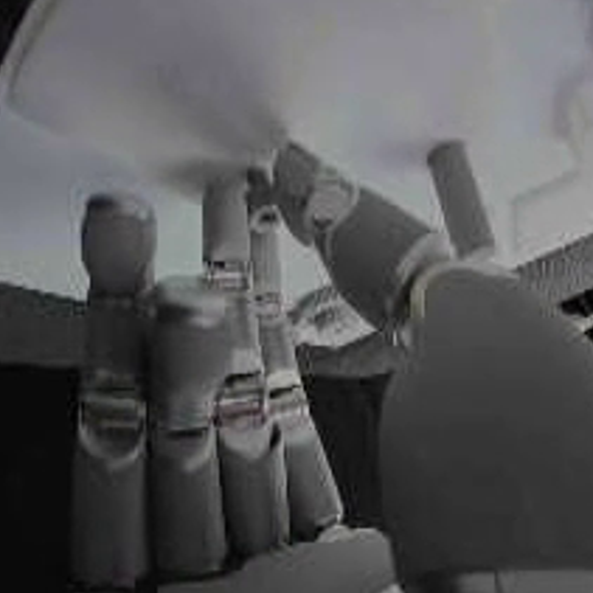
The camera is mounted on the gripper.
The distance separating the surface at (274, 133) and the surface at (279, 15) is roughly 4 centimeters.
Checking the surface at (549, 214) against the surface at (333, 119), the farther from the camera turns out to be the surface at (549, 214).
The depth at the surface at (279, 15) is 9 centimeters.
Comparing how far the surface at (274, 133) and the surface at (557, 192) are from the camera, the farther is the surface at (557, 192).
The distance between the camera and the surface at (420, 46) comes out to 11 centimeters.
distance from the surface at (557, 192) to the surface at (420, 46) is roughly 15 centimeters
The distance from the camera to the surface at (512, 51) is 11 centimeters.
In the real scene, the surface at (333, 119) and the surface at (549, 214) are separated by 19 centimeters, point to point.
